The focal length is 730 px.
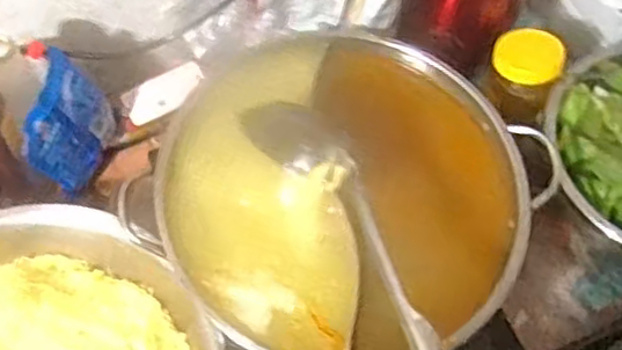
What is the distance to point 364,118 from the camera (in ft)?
2.614

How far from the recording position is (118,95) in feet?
2.841

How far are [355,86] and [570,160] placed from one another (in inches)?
9.50

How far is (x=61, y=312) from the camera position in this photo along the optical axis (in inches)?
26.89

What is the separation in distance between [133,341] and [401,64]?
1.286 feet

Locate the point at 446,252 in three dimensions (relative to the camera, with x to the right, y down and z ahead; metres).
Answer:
(0.140, 0.080, 0.791)

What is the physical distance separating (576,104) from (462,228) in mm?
186

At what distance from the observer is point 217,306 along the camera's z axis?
25.81 inches

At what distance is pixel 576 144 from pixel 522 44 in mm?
121

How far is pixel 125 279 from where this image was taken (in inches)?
29.75

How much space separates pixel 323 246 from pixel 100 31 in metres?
0.371

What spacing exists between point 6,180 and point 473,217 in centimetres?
50.6

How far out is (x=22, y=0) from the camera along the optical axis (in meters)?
0.734

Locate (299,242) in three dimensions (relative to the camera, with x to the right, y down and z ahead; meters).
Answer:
(-0.013, 0.063, 0.689)

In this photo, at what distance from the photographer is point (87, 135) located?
2.589 feet

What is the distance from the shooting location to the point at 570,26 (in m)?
1.024

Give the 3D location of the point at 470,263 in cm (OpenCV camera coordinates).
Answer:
(16.3, 9.1, 78.4)

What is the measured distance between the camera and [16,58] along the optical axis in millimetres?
709
